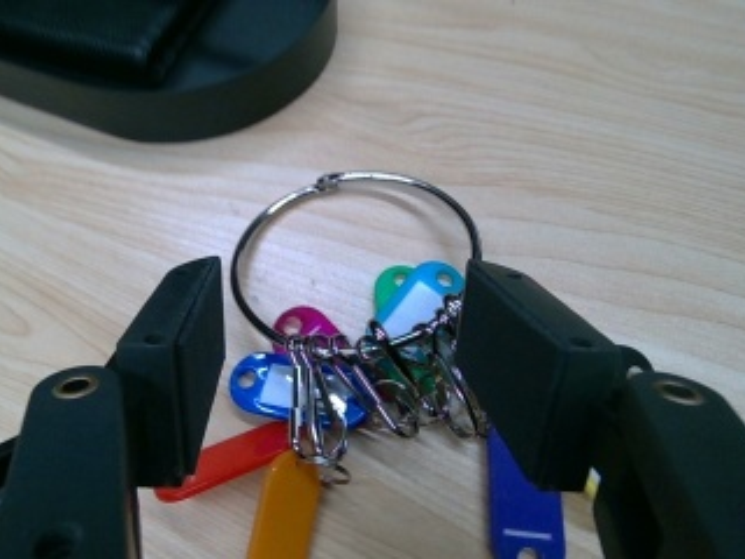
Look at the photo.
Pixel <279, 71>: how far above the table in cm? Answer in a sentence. Its height is 2.3 cm.
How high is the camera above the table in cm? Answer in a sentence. It's 17.2 cm up.
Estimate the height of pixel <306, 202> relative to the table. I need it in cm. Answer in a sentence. Its height is 0.0 cm.
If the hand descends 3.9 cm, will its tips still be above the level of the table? Yes.
